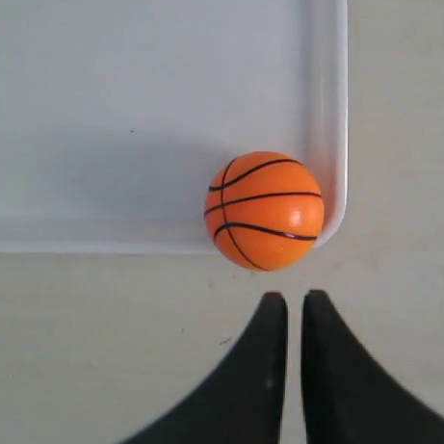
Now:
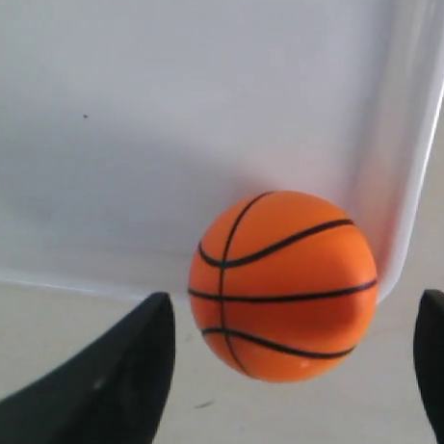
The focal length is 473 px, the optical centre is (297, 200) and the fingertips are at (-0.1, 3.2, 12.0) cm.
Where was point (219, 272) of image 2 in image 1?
[220, 192]
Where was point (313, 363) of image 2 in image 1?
[286, 246]
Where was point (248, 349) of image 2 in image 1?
[242, 234]
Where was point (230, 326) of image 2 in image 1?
[230, 220]
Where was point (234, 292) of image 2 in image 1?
[230, 199]
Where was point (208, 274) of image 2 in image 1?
[215, 196]
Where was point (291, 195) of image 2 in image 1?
[259, 151]
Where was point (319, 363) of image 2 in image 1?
[290, 246]
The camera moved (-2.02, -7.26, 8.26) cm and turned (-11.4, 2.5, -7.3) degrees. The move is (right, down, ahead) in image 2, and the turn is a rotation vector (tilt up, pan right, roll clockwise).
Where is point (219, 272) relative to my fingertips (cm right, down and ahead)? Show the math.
In image 1: (220, 192)
Lens distortion: small
With the camera's turn undone = (220, 192) rotated by (11.4, -2.5, 7.3) degrees = (204, 85)
Disparity in y = 85 - 272 = -187 px
Pixels from centre = 85 - 200 = -115 px
Depth = (focal length × move down - pixels from centre × move ahead) / disparity = (473 × (-7.26) - (-115) × 8.26) / (-187) = (-3433.98 - (-949.9)) / (-187) = -2484.08 / (-187) = 13.3 cm
Right of the camera = (x - centre x) × depth / focal length = (219 - 297) × 13.3 / 473 = -2.2 cm
Down from the camera = (y - centre y) × depth / focal length = (272 - 200) × 13.3 / 473 = 2.0 cm
From the fingertips = (right, down, depth) - fingertips = (-2.2, 2.0, 13.3) - (-0.1, 3.2, 12.0) = (-2.1, -1.2, 1.3) cm
Would the fingertips close on that exact spot? no
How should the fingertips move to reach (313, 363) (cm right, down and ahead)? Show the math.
In image 1: (286, 246)
Lens distortion: small
With the camera's turn undone = (286, 246) rotated by (11.4, -2.5, 7.3) degrees = (266, 149)
Disparity in y = 149 - 363 = -214 px
Pixels from centre = 149 - 200 = -51 px
Depth = (focal length × move down - pixels from centre × move ahead) / disparity = (473 × (-7.26) - (-51) × 8.26) / (-214) = (-3433.98 - (-421.26)) / (-214) = -3012.72 / (-214) = 14.1 cm
Right of the camera = (x - centre x) × depth / focal length = (313 - 297) × 14.1 / 473 = 0.5 cm
Down from the camera = (y - centre y) × depth / focal length = (363 - 200) × 14.1 / 473 = 4.9 cm
From the fingertips = (right, down, depth) - fingertips = (0.5, 4.9, 14.1) - (-0.1, 3.2, 12.0) = (0.6, 1.7, 2.1) cm
Would the fingertips close on that exact spot? no
